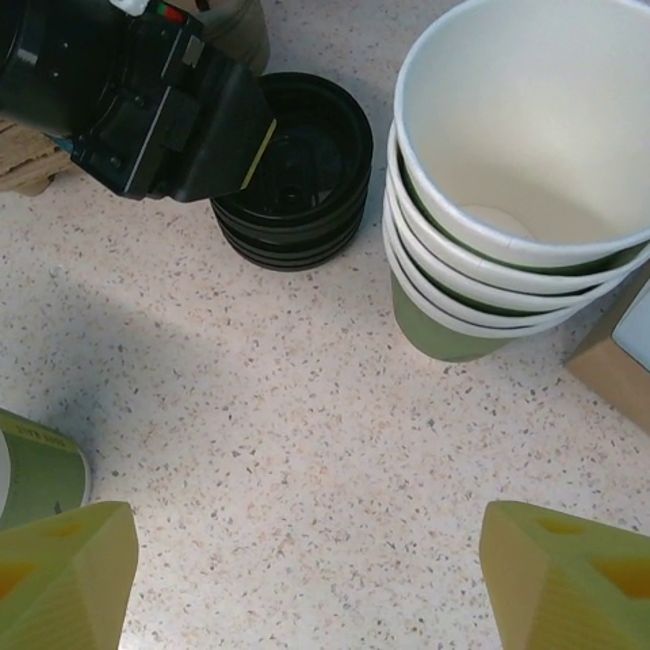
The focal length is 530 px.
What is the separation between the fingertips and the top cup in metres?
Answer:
Roughly 0.164 m.
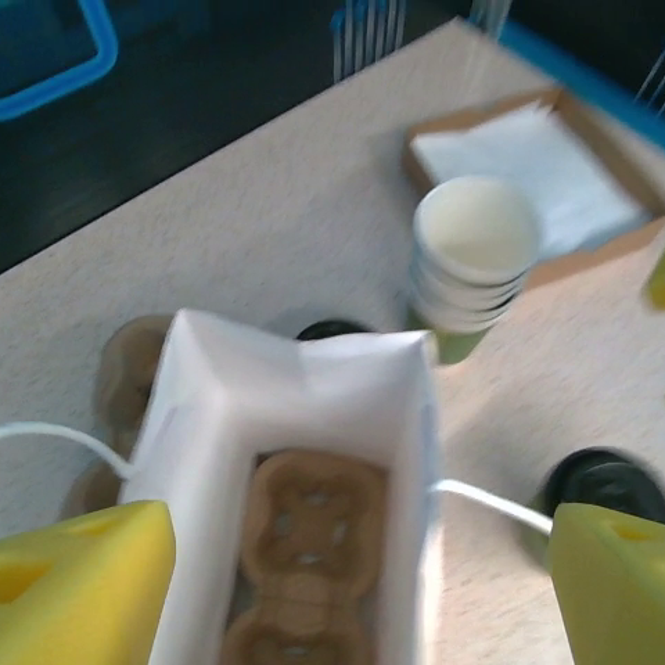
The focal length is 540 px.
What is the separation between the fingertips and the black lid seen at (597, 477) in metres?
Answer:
Roughly 0.308 m.
